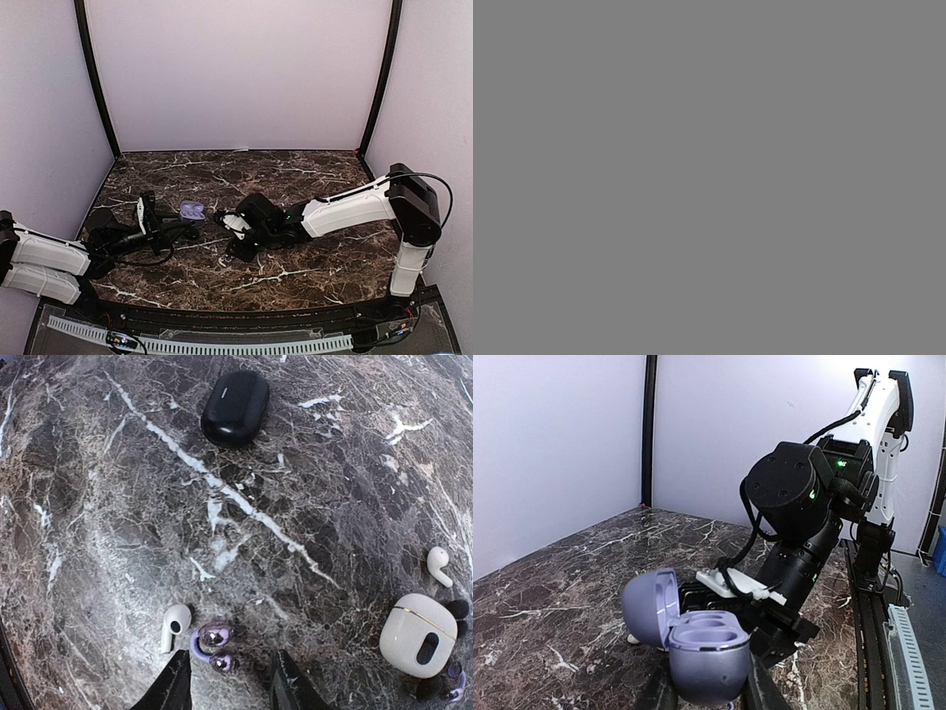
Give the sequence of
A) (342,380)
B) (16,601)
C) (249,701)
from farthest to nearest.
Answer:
(342,380)
(16,601)
(249,701)

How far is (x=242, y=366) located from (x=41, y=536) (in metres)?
0.214

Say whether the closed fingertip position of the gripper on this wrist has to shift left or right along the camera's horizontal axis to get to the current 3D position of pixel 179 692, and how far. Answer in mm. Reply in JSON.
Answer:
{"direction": "left", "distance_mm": 18}

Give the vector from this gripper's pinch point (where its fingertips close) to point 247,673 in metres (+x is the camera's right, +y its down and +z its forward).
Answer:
(0.010, 0.027, 0.034)

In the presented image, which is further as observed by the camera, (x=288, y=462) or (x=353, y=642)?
(x=288, y=462)

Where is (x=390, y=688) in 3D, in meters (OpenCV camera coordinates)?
(0.101, 0.097, 0.116)

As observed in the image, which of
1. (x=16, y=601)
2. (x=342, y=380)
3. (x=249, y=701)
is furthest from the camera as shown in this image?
(x=342, y=380)

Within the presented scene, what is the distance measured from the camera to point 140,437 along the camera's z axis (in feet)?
0.563

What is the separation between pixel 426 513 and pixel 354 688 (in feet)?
0.412

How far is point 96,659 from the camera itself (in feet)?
0.442

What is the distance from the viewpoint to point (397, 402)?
165mm

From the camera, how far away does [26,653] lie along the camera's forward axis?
13.7 cm

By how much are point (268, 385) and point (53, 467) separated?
184mm

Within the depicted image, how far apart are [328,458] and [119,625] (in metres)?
0.172

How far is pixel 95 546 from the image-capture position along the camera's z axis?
15.3cm

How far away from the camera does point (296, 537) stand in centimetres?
14.5

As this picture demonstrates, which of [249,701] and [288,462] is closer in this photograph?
[249,701]

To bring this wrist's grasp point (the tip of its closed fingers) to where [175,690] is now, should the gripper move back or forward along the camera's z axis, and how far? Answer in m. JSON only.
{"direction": "back", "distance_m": 0.023}

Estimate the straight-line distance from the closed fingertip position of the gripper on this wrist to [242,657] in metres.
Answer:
0.042

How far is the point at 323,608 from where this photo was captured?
0.438 feet

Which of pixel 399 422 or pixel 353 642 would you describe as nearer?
pixel 353 642

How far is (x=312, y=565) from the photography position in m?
0.140

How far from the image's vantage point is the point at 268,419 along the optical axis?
0.547ft

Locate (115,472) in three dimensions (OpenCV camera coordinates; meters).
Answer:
(-0.082, -0.044, 0.166)

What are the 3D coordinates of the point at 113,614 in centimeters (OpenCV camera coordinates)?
(-7.2, 5.1, 14.1)

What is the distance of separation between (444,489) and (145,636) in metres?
0.234
